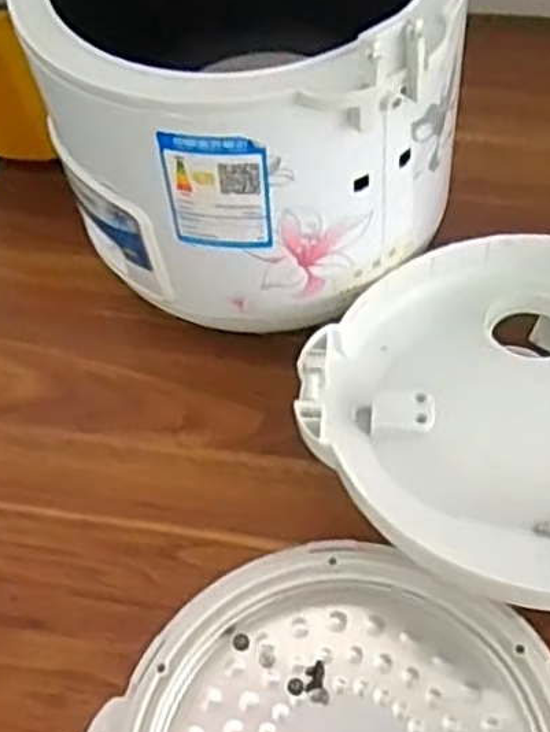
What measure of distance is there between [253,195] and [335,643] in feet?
0.668

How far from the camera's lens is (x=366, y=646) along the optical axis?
15.41 inches

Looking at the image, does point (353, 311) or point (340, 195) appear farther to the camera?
point (353, 311)

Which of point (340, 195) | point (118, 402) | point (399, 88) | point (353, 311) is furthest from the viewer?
point (118, 402)

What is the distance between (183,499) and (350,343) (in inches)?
4.56

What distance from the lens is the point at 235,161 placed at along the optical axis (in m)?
0.365

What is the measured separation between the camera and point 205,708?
15.10 inches

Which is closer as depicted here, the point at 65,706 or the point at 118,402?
the point at 65,706

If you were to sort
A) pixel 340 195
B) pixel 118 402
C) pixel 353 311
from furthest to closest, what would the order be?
pixel 118 402 > pixel 353 311 > pixel 340 195

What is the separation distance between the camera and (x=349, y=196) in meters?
0.395

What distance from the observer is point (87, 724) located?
1.257ft

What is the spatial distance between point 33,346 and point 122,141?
0.569 ft

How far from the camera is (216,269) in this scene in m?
0.427

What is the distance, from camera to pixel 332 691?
38.1cm

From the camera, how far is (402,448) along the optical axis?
1.363 ft

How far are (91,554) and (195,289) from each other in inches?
5.59

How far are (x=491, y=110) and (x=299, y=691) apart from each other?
0.393 m

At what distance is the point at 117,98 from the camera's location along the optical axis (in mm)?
363

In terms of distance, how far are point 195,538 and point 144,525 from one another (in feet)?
0.091

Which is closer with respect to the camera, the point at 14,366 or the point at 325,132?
the point at 325,132

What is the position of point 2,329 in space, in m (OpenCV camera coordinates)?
(-0.160, -0.021, 0.519)

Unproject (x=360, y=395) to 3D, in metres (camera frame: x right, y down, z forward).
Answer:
(0.042, 0.015, 0.432)

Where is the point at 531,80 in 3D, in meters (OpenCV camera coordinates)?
(0.171, -0.190, 0.587)
